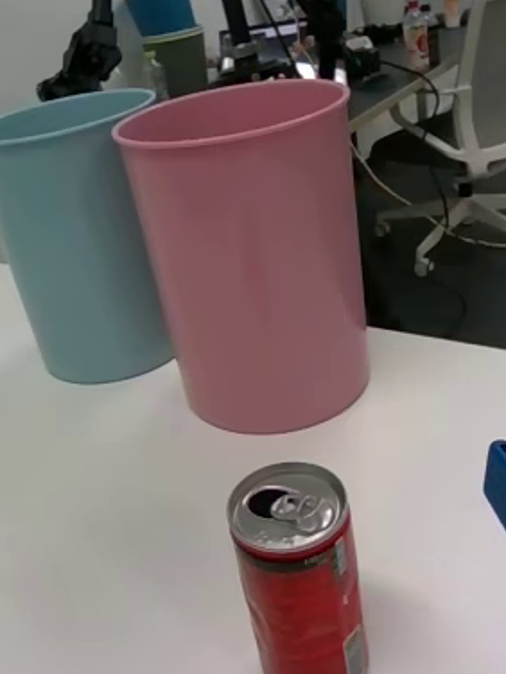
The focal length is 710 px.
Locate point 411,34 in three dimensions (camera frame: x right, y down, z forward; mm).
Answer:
(474, -902, 2041)

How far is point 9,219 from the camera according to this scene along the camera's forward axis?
54.4 cm

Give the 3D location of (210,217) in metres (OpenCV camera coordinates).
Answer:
(-0.026, -0.074, 0.431)

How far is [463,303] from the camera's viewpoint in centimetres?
229.7

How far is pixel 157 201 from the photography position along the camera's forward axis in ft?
1.46

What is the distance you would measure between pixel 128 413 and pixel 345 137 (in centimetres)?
27.6

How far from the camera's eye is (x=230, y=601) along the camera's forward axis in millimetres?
398

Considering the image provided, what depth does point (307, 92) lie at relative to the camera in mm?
509

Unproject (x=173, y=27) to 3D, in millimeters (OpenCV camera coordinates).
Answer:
(-238, -925, 2017)

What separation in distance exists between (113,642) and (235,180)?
0.27m

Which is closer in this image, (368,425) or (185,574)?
(185,574)

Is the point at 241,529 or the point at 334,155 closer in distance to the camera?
the point at 241,529

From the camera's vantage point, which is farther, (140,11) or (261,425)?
(140,11)

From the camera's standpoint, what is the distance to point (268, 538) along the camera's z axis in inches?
11.65

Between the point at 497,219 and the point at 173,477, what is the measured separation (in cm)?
230.5

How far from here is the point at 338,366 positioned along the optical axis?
50.6 cm

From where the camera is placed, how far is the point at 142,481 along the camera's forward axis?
496 mm

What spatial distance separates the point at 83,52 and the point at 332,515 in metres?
0.91

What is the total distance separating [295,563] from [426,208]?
2.65 metres

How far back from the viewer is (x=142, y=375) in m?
0.62

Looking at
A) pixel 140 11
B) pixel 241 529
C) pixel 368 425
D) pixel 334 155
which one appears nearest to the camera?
pixel 241 529

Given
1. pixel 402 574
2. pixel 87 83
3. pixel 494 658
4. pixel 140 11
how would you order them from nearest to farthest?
pixel 494 658 → pixel 402 574 → pixel 87 83 → pixel 140 11

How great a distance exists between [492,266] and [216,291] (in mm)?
2219
